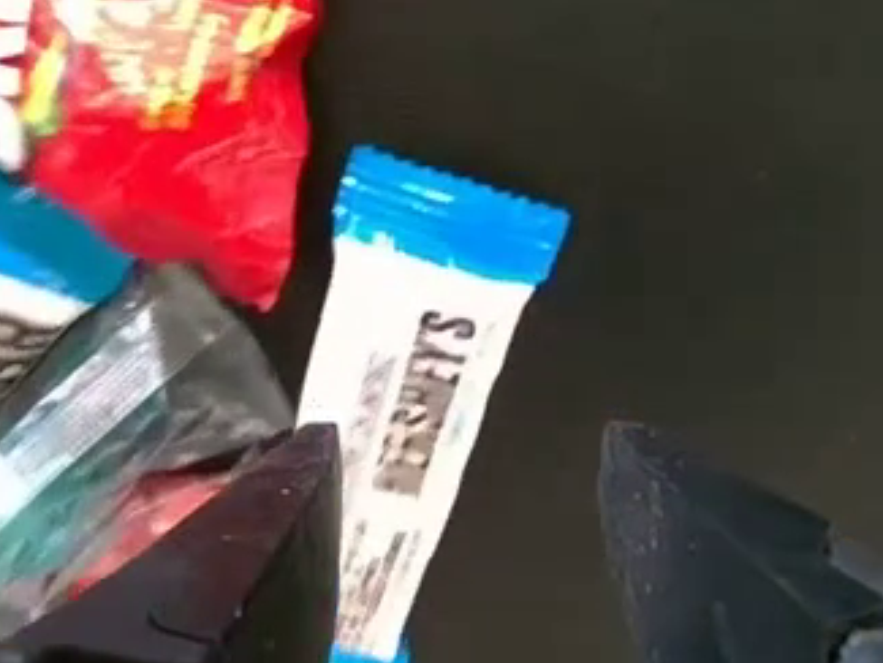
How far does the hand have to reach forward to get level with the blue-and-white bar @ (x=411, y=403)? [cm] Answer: 2.7 cm.
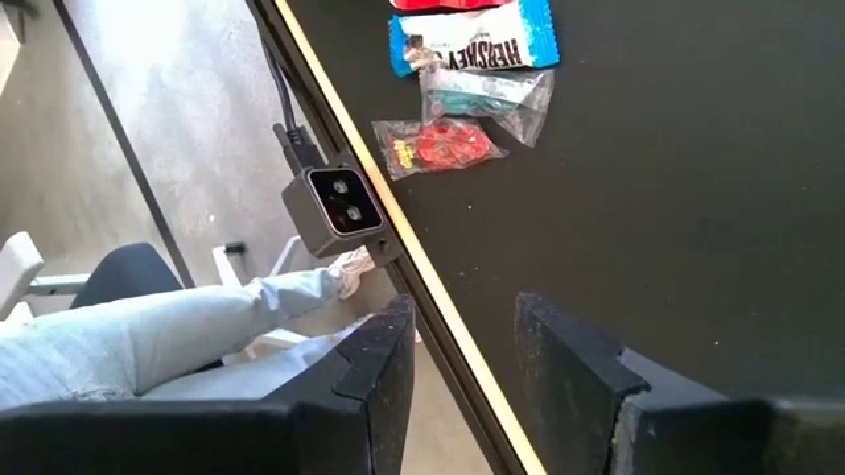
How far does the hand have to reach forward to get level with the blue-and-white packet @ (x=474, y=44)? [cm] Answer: 14.4 cm.
